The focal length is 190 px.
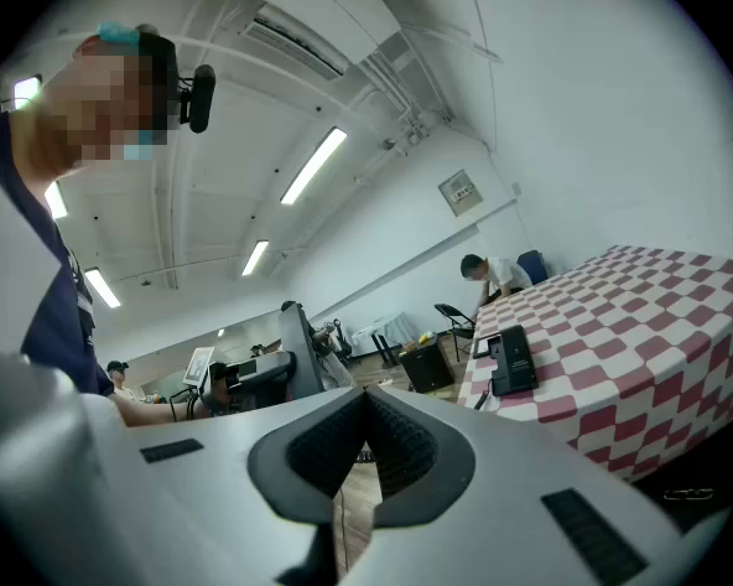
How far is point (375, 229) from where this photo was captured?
3266 mm

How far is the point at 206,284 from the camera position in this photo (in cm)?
363.8

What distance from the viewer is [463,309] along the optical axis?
279.0cm

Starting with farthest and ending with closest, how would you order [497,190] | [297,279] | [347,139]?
[297,279] > [347,139] > [497,190]

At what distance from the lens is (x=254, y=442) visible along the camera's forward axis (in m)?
0.048

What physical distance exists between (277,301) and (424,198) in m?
4.462

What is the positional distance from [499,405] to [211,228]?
4.058 meters

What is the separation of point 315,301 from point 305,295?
1.324ft

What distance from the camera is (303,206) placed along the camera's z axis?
331.2 centimetres

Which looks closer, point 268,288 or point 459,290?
point 459,290

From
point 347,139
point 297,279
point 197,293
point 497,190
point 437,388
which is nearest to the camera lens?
point 437,388

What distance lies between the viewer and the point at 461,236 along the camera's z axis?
2557 millimetres

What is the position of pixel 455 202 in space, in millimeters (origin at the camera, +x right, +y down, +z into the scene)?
(1291, -1326, 2441)

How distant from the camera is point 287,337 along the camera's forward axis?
0.856 feet

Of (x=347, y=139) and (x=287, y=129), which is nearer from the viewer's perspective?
(x=287, y=129)

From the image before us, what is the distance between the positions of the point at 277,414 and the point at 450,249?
3.033 metres

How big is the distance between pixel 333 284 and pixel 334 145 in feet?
9.278

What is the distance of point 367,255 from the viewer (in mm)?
3510

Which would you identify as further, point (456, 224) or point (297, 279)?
point (297, 279)

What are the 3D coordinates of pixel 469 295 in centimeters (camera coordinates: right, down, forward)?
(160.3, 3.6, 268.9)

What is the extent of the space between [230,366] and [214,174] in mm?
2953

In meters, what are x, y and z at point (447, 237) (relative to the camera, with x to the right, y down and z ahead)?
(1.222, -0.844, 2.639)

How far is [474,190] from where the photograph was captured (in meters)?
2.228
